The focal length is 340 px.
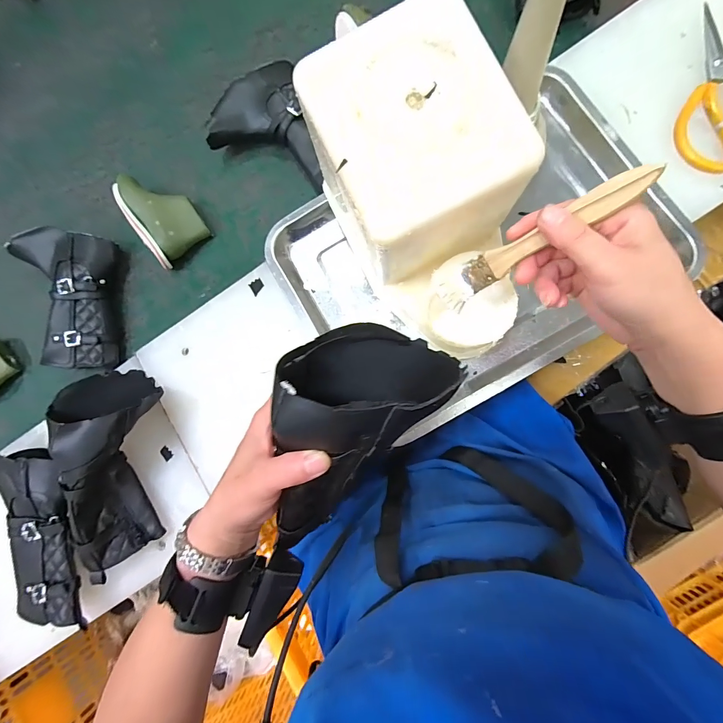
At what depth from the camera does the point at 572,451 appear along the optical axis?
39.8 cm

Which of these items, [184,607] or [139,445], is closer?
[184,607]

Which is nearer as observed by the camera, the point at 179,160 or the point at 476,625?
the point at 476,625

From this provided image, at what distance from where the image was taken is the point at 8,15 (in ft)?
1.951

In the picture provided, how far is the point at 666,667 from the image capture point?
0.516 ft

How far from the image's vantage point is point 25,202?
0.537 meters

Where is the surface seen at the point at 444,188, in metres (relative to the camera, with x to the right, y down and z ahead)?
(0.057, -0.118, 0.235)

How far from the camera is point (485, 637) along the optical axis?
0.180 meters

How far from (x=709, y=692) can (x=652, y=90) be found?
1.739 ft

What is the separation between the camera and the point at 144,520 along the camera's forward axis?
15.33 inches

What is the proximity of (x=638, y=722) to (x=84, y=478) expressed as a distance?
0.444 meters

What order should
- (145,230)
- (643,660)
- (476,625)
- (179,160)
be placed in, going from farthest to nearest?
(179,160) → (145,230) → (476,625) → (643,660)

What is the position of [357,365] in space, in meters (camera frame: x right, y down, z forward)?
(-0.003, 0.003, 0.256)

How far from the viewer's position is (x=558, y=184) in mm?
383

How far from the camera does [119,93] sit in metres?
0.542

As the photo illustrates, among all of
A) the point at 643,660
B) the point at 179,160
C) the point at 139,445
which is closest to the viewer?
the point at 643,660

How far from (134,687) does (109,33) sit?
2.792ft

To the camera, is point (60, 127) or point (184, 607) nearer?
point (184, 607)

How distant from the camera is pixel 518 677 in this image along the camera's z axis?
15.3 centimetres

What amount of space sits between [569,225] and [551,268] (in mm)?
41

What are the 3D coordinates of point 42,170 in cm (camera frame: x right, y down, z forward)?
(-50.3, -30.2, 54.4)

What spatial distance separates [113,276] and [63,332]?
0.318 ft

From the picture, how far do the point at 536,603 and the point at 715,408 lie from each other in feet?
0.538
